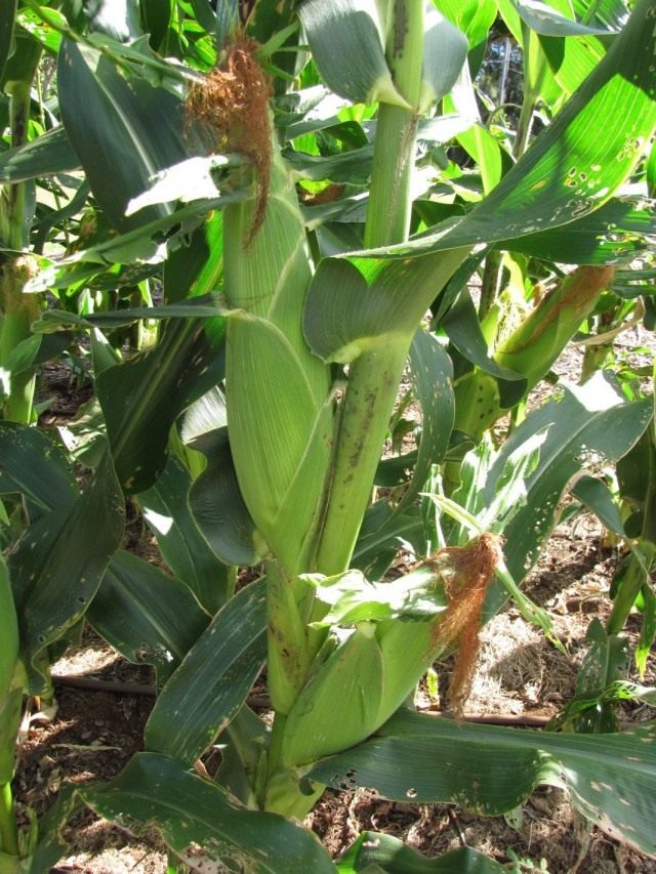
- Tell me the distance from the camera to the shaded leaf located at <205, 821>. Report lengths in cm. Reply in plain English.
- The shaded leaf located at <205, 821> lies at roughly 71.2 cm from the camera.
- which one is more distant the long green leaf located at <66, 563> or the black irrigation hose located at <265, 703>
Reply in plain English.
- Of the long green leaf located at <66, 563> and the black irrigation hose located at <265, 703>, the one farther from the camera is the black irrigation hose.
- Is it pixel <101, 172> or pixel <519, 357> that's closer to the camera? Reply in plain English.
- Depth-wise, of pixel <101, 172> and pixel <519, 357>, the nearer is pixel <101, 172>.
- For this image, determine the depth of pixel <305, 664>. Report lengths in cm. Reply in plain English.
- Looking through the camera, pixel <305, 664> is about 72.6 cm away.
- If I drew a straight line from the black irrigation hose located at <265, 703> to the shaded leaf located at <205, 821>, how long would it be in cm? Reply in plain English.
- The distance from the black irrigation hose located at <265, 703> to the shaded leaf located at <205, 821> is 37.4 cm.
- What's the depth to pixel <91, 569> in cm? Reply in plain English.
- Pixel <91, 569> is at a depth of 74.7 cm.
